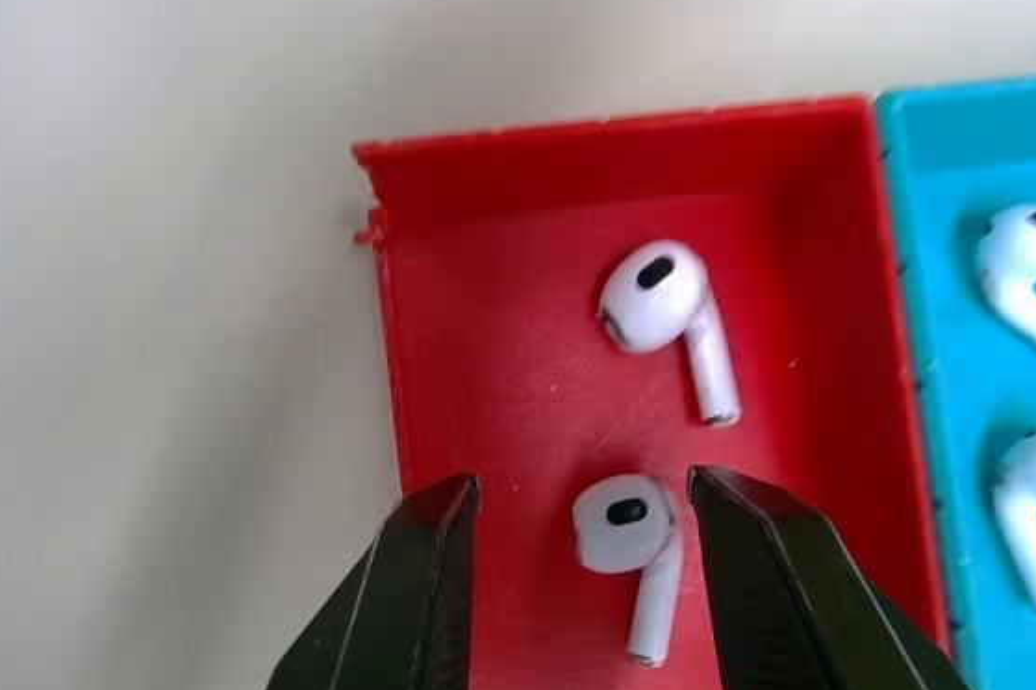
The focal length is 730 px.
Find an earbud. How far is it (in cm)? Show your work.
Location: (627, 518)
Endpoints: (619, 475), (647, 664)
Size in pixels = sqrt((647 - 619)**2 + (664 - 475)**2) = 191 px
True size ~ 3.5 cm
Depth = focal length * true size / size in pixels = 730 * 3.5 / 191 = 13.4 cm
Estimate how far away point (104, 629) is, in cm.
13.4
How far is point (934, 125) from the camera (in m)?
0.132
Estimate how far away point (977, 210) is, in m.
0.153
